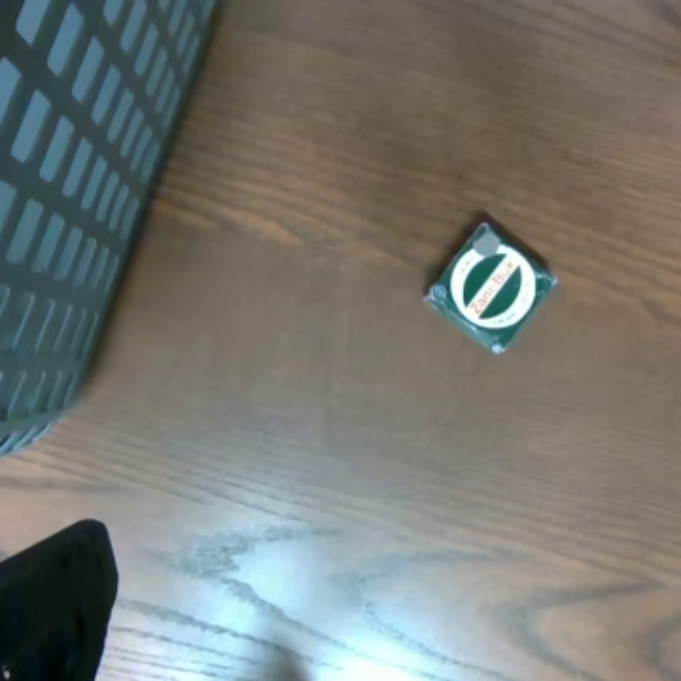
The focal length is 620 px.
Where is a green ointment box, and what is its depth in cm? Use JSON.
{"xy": [490, 290], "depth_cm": 40.4}
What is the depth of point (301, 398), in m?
0.414
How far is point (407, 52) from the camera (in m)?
0.441
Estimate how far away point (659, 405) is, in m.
0.433
